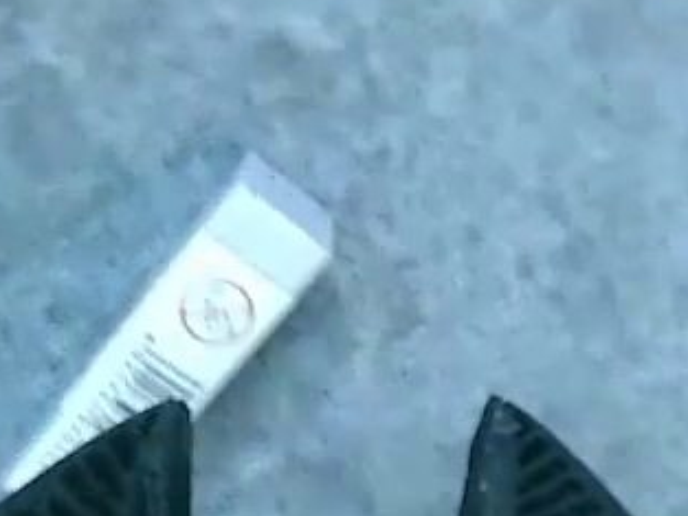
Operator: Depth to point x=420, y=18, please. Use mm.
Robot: Around 131 millimetres.
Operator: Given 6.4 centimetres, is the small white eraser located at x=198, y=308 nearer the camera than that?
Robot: nope
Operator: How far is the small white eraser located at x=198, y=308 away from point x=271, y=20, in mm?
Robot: Close to 40 millimetres.
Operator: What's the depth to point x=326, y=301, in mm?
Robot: Close to 146 millimetres.
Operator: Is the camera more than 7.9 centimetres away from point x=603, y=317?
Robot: yep
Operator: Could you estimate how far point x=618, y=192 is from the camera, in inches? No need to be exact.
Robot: Roughly 5 inches from the viewpoint.
